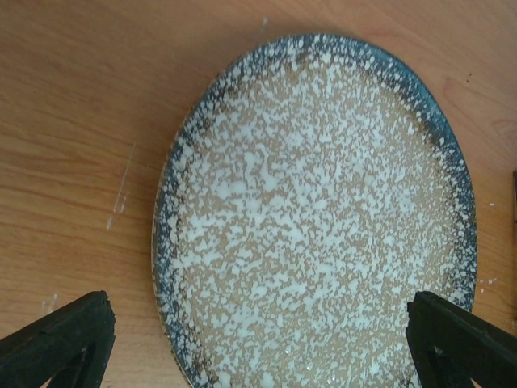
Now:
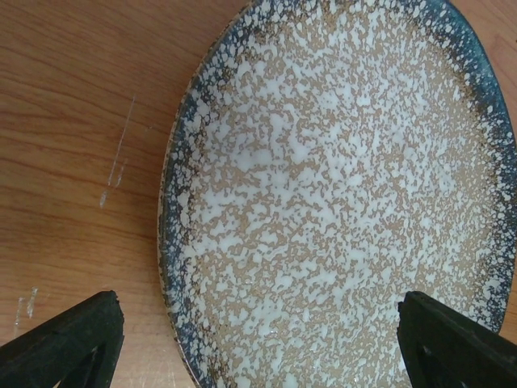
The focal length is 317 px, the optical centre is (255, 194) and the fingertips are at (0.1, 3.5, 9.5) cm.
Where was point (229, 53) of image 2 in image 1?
[208, 108]
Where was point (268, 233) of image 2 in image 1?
[245, 249]
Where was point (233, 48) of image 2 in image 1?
[211, 104]
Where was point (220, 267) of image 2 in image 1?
[203, 278]
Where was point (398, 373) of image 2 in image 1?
[370, 376]
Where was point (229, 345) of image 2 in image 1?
[211, 344]
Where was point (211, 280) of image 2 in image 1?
[196, 288]
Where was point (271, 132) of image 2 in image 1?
[246, 166]
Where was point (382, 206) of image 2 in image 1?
[346, 226]
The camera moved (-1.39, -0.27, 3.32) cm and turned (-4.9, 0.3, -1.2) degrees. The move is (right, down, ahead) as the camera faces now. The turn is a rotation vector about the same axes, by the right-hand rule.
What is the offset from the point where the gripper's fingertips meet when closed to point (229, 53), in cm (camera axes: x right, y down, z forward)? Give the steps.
In image 1: (208, 108)
Lens distortion: small
With the camera's turn undone = (208, 108) rotated by (4.9, -0.3, 1.2) degrees = (207, 77)
Shift in y = 77 - 53 = 24 px
Pixels from centre = 77 - 194 = -117 px
Depth = (focal length * move down - pixels from centre * move ahead) / shift = (317 * (-0.27) - (-117) * 3.32) / 24 = (-85.59 - (-388.44)) / 24 = 302.85 / 24 = 12.6 cm
Right of the camera = (x - centre x) * depth / focal length = (229 - 255) * 12.6 / 317 = -1.0 cm
Down from the camera = (y - centre y) * depth / focal length = (53 - 194) * 12.6 / 317 = -5.6 cm
From the fingertips = (right, down, depth) - fingertips = (-1.0, -5.6, 12.6) - (0.1, 3.5, 9.5) = (-1.1, -9.1, 3.1) cm
Would closing now pinch that exact spot? no
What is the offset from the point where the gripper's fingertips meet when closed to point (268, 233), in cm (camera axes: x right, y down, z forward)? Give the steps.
In image 1: (245, 249)
Lens distortion: small
With the camera's turn undone = (245, 249) rotated by (4.9, -0.3, 1.2) degrees = (243, 221)
Shift in x = 243 - 268 = -25 px
Pixels from centre = 243 - 255 = -12 px
Depth = (focal length * move right - pixels from centre * move ahead) / shift = (317 * (-1.39) - (-12) * 3.32) / (-25) = (-440.63 - (-39.84)) / (-25) = -400.79 / (-25) = 16.0 cm
Right of the camera = (x - centre x) * depth / focal length = (268 - 255) * 16.0 / 317 = 0.7 cm
Down from the camera = (y - centre y) * depth / focal length = (233 - 194) * 16.0 / 317 = 2.0 cm
From the fingertips = (right, down, depth) - fingertips = (0.7, 2.0, 16.0) - (0.1, 3.5, 9.5) = (0.6, -1.5, 6.5) cm
Would closing now pinch that exact spot? no
